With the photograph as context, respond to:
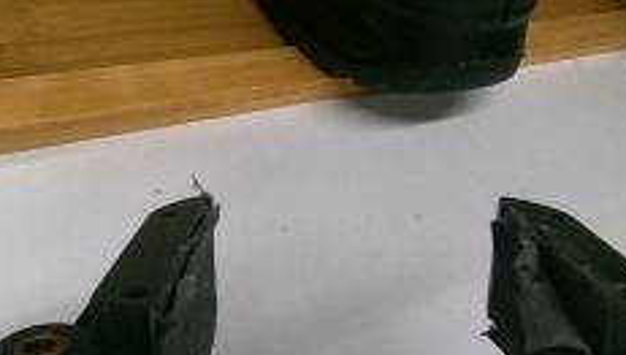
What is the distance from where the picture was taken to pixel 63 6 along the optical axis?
20.7cm

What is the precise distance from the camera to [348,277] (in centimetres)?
16.1

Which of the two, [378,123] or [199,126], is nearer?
[199,126]

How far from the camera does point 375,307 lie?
0.514 ft

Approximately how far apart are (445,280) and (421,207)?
28 millimetres

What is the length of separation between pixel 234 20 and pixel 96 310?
0.177 metres

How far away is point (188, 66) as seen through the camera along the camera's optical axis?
0.633 feet

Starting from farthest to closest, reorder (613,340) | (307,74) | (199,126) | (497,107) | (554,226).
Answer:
(497,107) → (307,74) → (199,126) → (554,226) → (613,340)

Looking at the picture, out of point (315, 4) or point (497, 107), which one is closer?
point (315, 4)

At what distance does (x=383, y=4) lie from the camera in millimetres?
187

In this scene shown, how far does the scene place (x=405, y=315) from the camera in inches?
6.19

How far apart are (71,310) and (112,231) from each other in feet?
0.082

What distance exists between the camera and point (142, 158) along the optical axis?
0.567 feet

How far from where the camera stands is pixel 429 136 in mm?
216

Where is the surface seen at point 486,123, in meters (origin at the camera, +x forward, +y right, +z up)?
(0.233, 0.068, 0.021)

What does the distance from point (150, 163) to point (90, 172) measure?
0.67 inches

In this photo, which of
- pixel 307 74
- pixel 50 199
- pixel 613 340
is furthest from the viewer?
pixel 307 74

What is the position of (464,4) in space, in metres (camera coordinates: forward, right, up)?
(0.183, 0.046, 0.053)

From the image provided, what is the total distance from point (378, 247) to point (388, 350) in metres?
0.034

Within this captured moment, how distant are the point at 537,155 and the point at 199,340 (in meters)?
0.177

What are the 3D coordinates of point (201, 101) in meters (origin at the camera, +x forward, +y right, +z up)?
(0.187, -0.035, 0.024)

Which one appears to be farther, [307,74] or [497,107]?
[497,107]

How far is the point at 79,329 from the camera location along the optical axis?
71 millimetres
